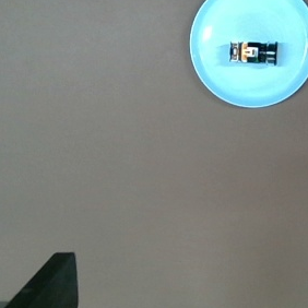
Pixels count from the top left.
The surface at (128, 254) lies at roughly 28.6 inches from the camera.
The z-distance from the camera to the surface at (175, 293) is 28.6 inches.
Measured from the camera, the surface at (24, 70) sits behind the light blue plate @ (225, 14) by 3.8 inches.
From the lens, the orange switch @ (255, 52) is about 22.7 inches away.
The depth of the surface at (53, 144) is 28.0 inches.
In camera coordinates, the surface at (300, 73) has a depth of 23.1 inches.
